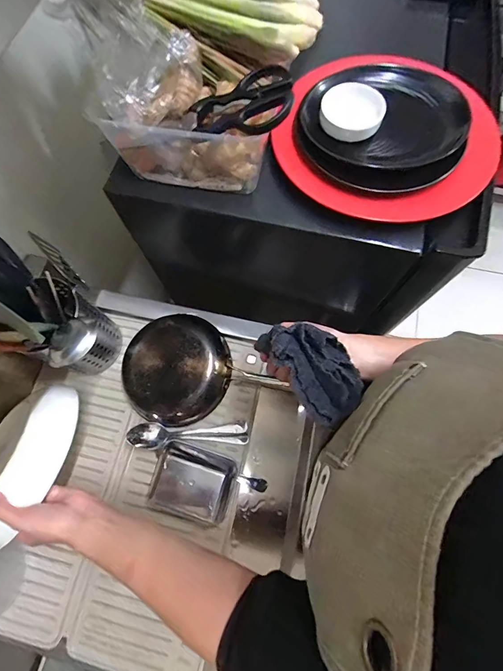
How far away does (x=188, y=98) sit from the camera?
13.54 inches

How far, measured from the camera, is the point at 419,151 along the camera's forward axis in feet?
1.25

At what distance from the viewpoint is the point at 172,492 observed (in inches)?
21.41

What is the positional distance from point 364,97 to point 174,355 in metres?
0.46

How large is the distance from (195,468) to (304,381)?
0.862 feet

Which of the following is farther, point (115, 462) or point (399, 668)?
point (115, 462)

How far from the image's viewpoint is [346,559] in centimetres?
24.4

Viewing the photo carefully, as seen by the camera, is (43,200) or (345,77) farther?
(43,200)

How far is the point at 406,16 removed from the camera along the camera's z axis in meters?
0.58

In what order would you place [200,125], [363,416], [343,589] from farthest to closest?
1. [200,125]
2. [363,416]
3. [343,589]

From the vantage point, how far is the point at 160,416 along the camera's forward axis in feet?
1.97

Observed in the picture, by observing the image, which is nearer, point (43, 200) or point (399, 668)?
point (399, 668)

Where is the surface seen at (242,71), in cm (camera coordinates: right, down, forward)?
(-1.0, -28.9, 35.5)

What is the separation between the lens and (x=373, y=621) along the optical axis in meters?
0.21

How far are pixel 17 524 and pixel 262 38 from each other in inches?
23.49

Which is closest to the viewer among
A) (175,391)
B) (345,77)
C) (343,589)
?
(343,589)

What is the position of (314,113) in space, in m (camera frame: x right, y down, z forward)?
(0.074, -0.264, 0.390)

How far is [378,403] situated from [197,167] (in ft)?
1.06

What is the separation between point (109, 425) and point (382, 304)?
535mm

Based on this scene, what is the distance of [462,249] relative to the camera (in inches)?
14.81

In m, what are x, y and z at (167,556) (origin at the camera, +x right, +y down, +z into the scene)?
(-0.095, 0.247, 0.402)

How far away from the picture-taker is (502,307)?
165.1 centimetres
